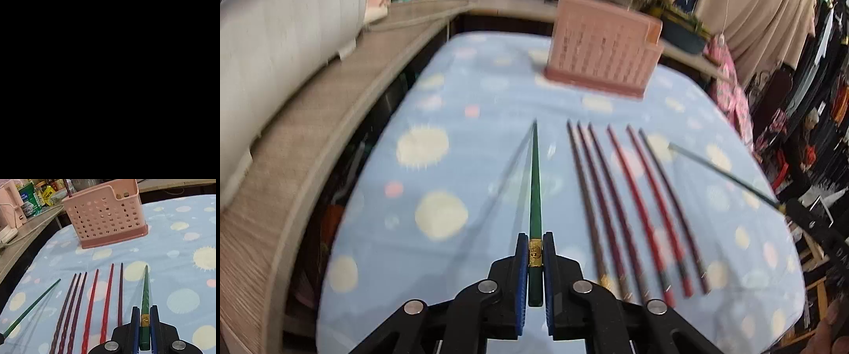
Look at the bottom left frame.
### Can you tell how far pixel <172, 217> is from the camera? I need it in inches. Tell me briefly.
Pixel <172, 217> lies at roughly 17.6in from the camera.

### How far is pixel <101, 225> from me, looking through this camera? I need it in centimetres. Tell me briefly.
In camera coordinates, pixel <101, 225> has a depth of 42.1cm.

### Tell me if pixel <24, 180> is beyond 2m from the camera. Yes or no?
No.

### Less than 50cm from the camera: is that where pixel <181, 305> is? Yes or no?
Yes.

